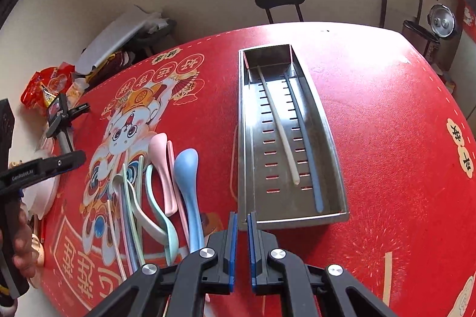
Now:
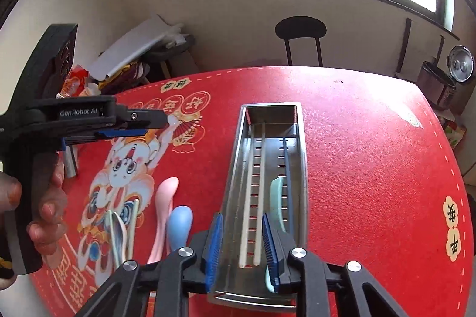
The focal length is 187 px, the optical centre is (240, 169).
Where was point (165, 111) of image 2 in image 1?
[160, 77]
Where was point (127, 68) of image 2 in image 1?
[113, 56]
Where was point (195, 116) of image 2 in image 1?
[192, 73]
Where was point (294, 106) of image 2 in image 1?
[289, 45]
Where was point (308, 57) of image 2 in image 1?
hidden
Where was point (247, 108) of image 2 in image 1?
[244, 51]
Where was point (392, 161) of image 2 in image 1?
[389, 88]
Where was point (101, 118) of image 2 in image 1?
moved
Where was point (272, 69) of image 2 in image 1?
[259, 28]
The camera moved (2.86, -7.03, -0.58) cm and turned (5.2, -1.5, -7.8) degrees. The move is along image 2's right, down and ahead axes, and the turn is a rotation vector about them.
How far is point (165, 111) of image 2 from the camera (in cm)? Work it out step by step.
In image 1: (160, 77)
Lens distortion: too large to triangulate
Depth by eye ≈ 41.4 cm
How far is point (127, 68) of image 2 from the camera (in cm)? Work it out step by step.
In image 1: (113, 56)
Lens distortion: too large to triangulate
Depth by eye ≈ 68.8 cm
